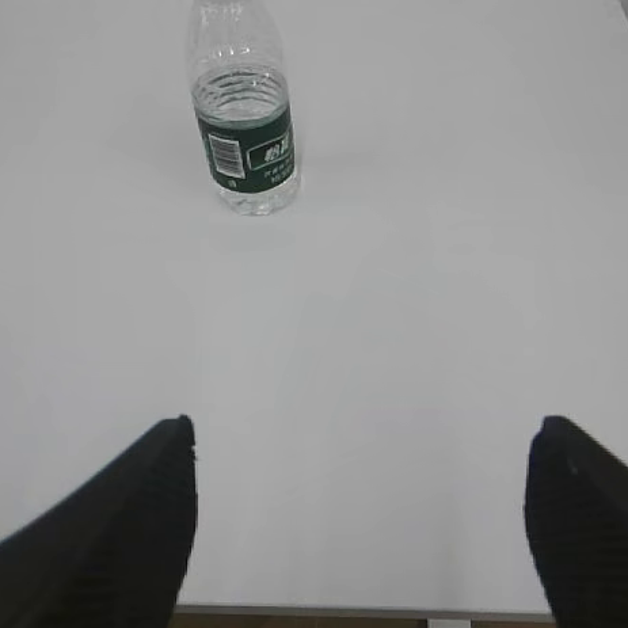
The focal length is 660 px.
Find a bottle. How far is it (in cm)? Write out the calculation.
Position in the image: (246, 111)
Edges: (195, 112), (289, 100)
Size in pixels = sqrt((289 - 195)^2 + (112 - 100)^2) = 95 px
Actual size: about 5.7 cm
Depth = focal length * actual size / size in pixels = 660 * 5.7 / 95 = 39.6 cm
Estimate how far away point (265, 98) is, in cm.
39.7
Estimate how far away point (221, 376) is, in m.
0.37
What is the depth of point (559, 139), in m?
0.51
